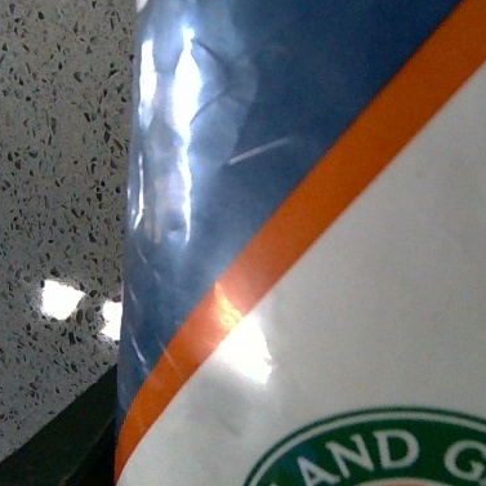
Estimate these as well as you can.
1. How far are the fingers' ends from the label seen at (393,468)?
44 millimeters
